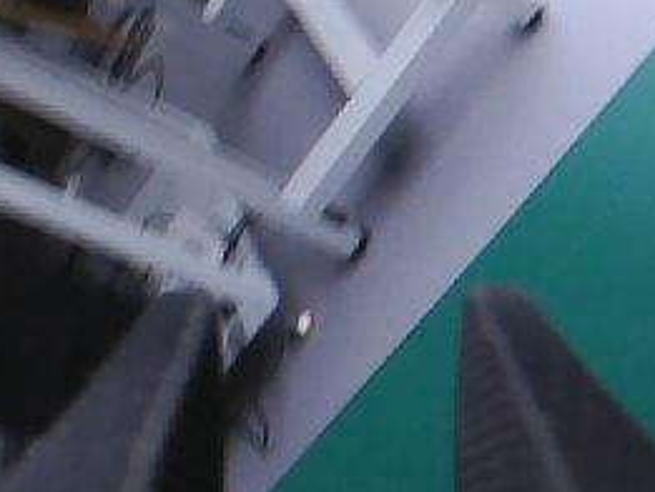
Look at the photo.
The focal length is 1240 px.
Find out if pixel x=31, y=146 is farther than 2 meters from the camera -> Yep.
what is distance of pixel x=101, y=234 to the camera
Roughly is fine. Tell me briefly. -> Depth: 2.3 meters.
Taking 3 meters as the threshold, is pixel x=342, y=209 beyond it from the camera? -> Nope.
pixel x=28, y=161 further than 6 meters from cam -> Nope.
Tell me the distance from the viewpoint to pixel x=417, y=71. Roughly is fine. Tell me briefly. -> 2.3 meters, roughly.
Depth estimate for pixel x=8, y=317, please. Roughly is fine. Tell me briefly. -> About 2.6 meters from the camera.
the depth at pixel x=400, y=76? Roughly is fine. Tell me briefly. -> Estimated at 2.3 meters.
